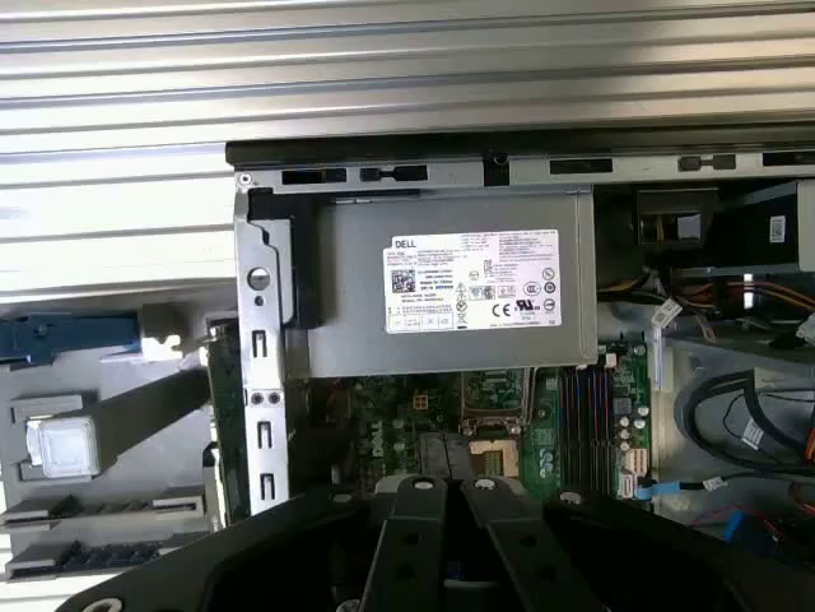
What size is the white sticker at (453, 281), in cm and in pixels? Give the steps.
Physical size ≈ 7.7 cm
Edge pixels: (385, 285), (559, 277)
Apparent size = √((559 − 385)² + (285 − 277)²) = 174 px
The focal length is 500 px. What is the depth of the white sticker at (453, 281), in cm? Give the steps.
Distance from the camera = focal length × physical size ÷ apparent size = 500 × 7.7 ÷ 174 = 22.1 cm
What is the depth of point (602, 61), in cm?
36.7
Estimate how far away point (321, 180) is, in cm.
21.0
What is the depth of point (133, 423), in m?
0.28
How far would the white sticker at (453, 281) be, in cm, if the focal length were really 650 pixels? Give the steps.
Distance from the camera = focal length × physical size ÷ apparent size = 650 × 7.7 ÷ 174 = 28.8 cm
